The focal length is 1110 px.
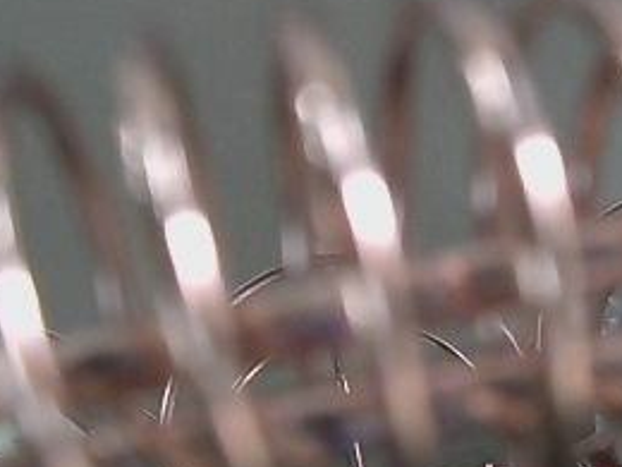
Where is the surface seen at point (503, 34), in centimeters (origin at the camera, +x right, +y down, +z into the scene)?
(7.3, -7.5, 41.8)

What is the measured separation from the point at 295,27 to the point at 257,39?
15 mm

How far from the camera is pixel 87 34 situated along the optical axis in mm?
430

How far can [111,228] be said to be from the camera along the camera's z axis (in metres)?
0.399

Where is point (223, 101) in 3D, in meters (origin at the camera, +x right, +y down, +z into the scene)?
(-0.032, -0.049, 0.415)

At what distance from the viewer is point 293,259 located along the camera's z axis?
1.243 ft

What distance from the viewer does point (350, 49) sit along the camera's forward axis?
42.1 centimetres

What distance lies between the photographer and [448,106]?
0.409m

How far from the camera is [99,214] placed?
401 millimetres

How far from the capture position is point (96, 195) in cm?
40.4

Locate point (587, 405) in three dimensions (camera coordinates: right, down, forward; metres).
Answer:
(0.051, 0.032, 0.202)

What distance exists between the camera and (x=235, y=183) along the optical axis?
0.403 meters

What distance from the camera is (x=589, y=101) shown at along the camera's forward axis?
15.94 inches
